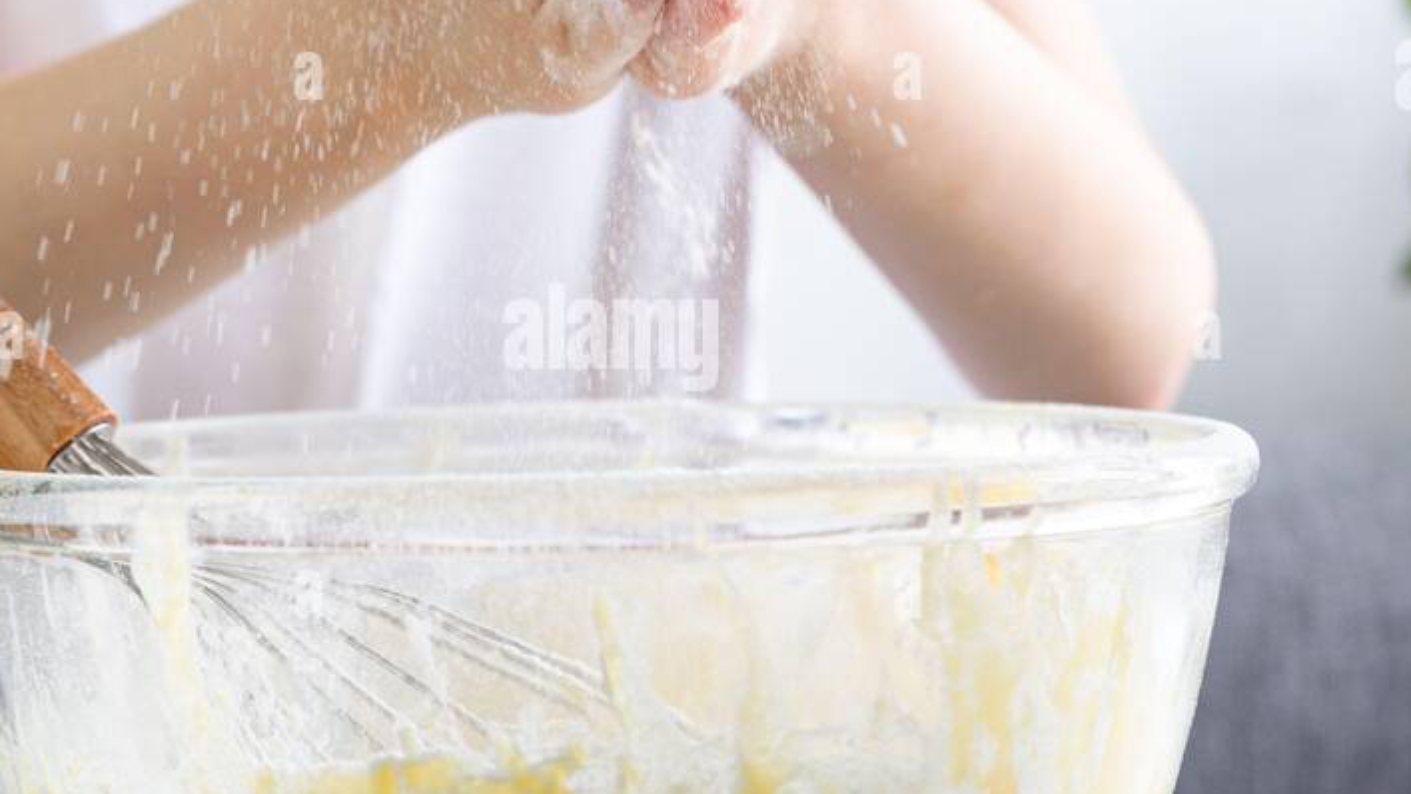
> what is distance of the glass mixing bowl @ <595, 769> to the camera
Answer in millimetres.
725
